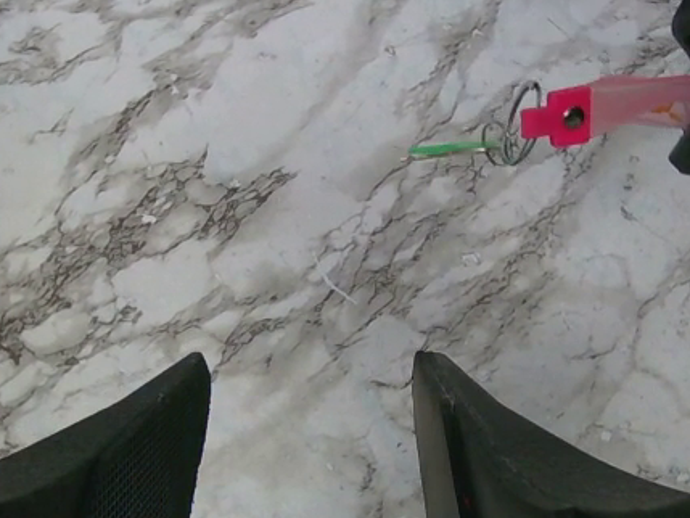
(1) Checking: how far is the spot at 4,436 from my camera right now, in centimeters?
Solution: Looks like 34.2 centimeters.
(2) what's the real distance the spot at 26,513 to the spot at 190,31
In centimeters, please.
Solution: I get 39.7 centimeters.
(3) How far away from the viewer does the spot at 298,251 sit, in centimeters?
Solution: That's 37.2 centimeters.
